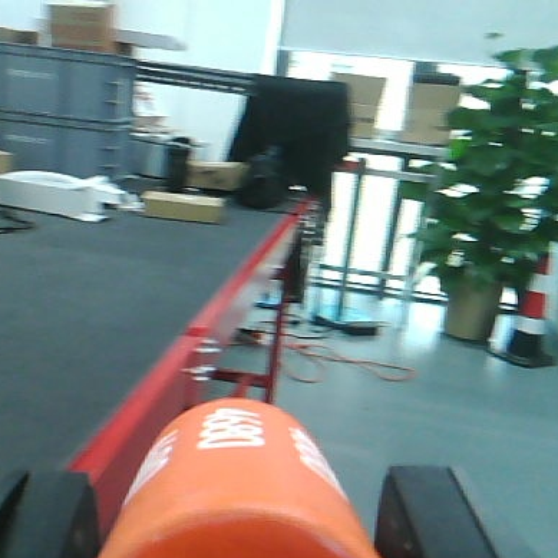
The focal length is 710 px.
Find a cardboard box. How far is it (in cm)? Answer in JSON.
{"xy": [161, 204], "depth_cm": 200.1}
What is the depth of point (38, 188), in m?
1.876
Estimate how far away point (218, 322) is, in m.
1.247
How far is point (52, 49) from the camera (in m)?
2.231
